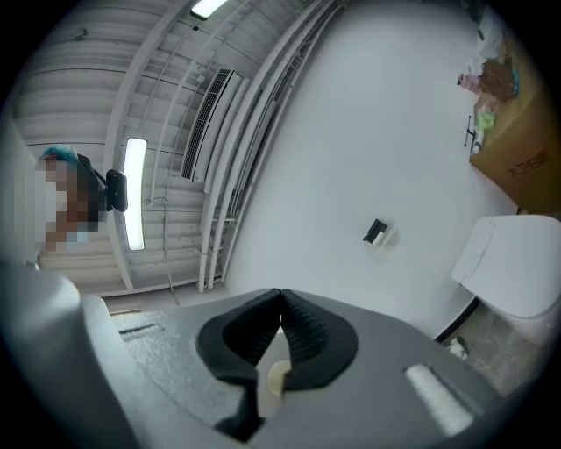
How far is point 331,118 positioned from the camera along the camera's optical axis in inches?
40.70

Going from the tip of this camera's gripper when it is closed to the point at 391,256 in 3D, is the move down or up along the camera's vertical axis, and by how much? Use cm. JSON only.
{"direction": "down", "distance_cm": 19.0}

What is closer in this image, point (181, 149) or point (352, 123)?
point (352, 123)

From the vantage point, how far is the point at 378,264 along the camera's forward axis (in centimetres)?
82.5

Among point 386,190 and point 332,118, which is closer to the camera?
point 386,190

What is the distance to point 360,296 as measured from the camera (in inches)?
34.90

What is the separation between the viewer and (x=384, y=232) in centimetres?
80.6

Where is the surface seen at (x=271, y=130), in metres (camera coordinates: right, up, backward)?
(-0.111, 1.100, -1.388)

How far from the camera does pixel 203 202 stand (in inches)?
66.98

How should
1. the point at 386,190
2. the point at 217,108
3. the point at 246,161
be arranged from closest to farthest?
the point at 386,190, the point at 217,108, the point at 246,161

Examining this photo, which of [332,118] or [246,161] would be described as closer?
[332,118]

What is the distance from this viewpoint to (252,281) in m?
1.747

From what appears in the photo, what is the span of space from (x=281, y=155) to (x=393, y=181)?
1.141m

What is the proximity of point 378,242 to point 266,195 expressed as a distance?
1256 mm

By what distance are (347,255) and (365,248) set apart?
15.6cm

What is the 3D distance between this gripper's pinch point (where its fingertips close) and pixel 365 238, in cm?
93.3

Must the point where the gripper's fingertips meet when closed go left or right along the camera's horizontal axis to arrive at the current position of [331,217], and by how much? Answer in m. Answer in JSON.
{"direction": "right", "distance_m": 0.437}

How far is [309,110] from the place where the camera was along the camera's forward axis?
1.179 m

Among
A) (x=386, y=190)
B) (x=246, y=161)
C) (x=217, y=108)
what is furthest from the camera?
(x=246, y=161)

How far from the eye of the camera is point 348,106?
0.916 metres

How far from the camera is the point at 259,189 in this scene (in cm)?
166.6

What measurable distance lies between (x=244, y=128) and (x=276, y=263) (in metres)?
1.566

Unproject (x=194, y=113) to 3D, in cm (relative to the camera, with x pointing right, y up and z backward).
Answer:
(-95.7, 120.8, -105.8)

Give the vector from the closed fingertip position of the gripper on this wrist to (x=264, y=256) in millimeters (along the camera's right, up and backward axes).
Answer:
(-194, -365, -1487)

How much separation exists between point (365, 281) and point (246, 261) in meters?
1.493

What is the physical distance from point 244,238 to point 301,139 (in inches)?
57.91

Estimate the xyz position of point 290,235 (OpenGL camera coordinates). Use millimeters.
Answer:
(102, -132, -1346)
